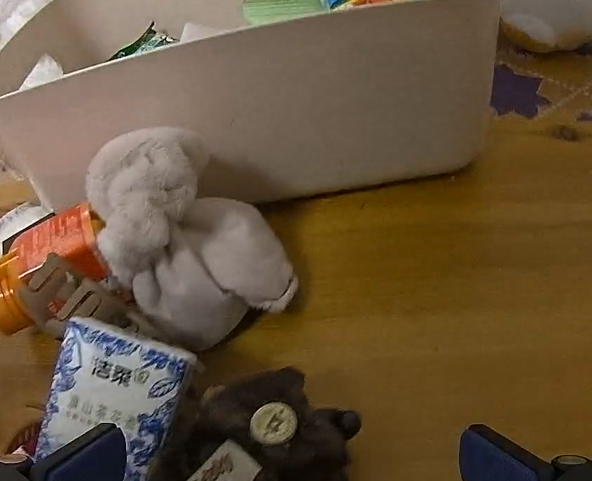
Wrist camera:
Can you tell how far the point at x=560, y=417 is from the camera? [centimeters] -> 18.9 centimeters.
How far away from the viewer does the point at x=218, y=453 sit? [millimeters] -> 167 millimeters.
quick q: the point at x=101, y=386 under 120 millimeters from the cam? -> No.
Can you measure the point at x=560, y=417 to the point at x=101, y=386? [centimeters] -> 18.2 centimeters.
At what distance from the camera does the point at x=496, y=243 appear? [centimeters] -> 25.9 centimeters.
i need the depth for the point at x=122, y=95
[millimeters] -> 227 millimeters.
